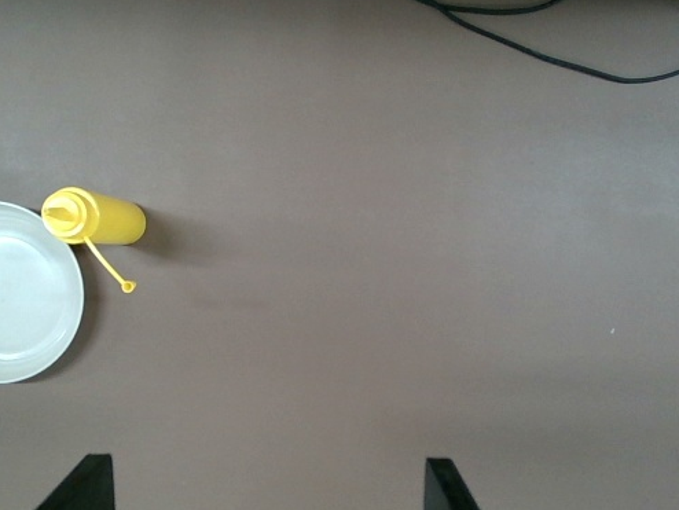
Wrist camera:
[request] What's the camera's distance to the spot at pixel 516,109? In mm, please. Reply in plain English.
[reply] In this image, the depth of the spot at pixel 516,109 is roughly 591 mm.
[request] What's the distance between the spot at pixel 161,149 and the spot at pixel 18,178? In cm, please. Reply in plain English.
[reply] The distance from the spot at pixel 161,149 to the spot at pixel 18,178 is 16.3 cm.
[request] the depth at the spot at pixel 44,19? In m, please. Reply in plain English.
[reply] The distance from the camera to the spot at pixel 44,19 is 0.566 m.
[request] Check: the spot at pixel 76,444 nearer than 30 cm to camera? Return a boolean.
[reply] False
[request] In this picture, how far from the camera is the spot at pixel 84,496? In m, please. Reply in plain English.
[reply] The spot at pixel 84,496 has a depth from the camera of 0.124 m.
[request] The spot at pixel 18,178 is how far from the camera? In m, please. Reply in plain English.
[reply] The depth of the spot at pixel 18,178 is 0.567 m.
